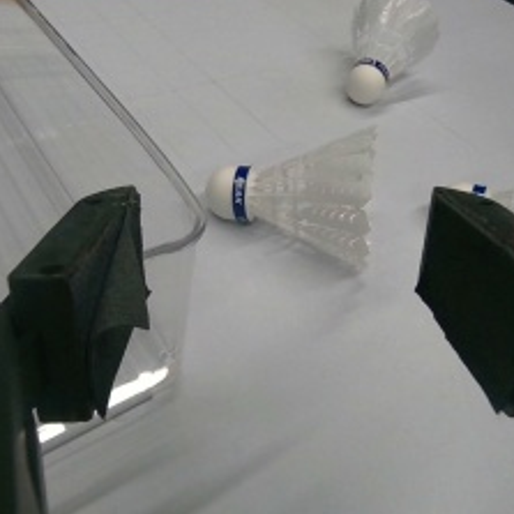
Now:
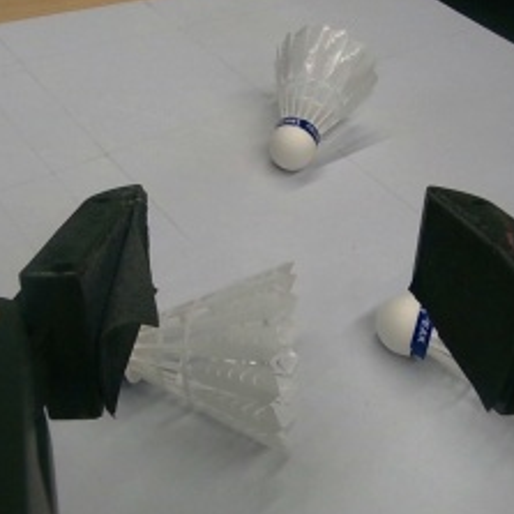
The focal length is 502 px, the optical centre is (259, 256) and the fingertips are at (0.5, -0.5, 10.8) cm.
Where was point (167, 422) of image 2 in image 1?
[272, 252]
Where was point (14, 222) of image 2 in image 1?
[148, 119]
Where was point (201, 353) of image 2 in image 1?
[307, 199]
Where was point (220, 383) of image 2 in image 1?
[322, 221]
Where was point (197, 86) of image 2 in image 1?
[283, 42]
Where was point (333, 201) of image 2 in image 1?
[398, 130]
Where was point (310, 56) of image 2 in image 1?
[384, 11]
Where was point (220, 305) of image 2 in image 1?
[321, 163]
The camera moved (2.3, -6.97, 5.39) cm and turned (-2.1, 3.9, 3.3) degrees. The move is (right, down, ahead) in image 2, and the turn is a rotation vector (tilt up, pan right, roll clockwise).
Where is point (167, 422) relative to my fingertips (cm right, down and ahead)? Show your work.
Match in image 1: (272, 252)
Lens distortion: small
Without the rotation = (272, 252) rotated by (2.1, -3.9, -3.3) degrees = (237, 234)
Disparity in y = 234 − 422 = -188 px
Pixels from centre = 234 − 256 = -22 px
Depth = (focal length × move down − pixels from centre × move ahead) ÷ disparity = (502 × (-6.97) − (-22) × 5.39) ÷ (-188) = (-3498.94 − (-118.58)) ÷ (-188) = -3380.36 ÷ (-188) = 18.0 cm
Right of the camera = (x − centre x) × depth ÷ focal length = (167 − 259) × 18.0 ÷ 502 = -3.3 cm
Down from the camera = (y − centre y) × depth ÷ focal length = (422 − 256) × 18.0 ÷ 502 = 6.0 cm
From the fingertips = (right, down, depth) − fingertips = (-3.3, 6.0, 18.0) − (0.5, -0.5, 10.8) = (-3.8, 6.5, 7.2) cm
Between the fingers? no
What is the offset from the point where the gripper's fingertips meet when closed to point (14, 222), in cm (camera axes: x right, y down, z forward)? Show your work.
Match in image 1: (148, 119)
Lens distortion: small
Without the rotation = (148, 119) rotated by (2.1, -3.9, -3.3) degrees = (102, 104)
Disparity in y = 104 − 222 = -118 px
Pixels from centre = 104 − 256 = -152 px
Depth = (focal length × move down − pixels from centre × move ahead) ÷ disparity = (502 × (-6.97) − (-152) × 5.39) ÷ (-118) = (-3498.94 − (-819.28)) ÷ (-118) = -2679.66 ÷ (-118) = 22.7 cm
Right of the camera = (x − centre x) × depth ÷ focal length = (14 − 259) × 22.7 ÷ 502 = -11.1 cm
Down from the camera = (y − centre y) × depth ÷ focal length = (222 − 256) × 22.7 ÷ 502 = -1.5 cm
From the fingertips = (right, down, depth) − fingertips = (-11.1, -1.5, 22.7) − (0.5, -0.5, 10.8) = (-11.6, -1.0, 11.9) cm
Between the fingers? no
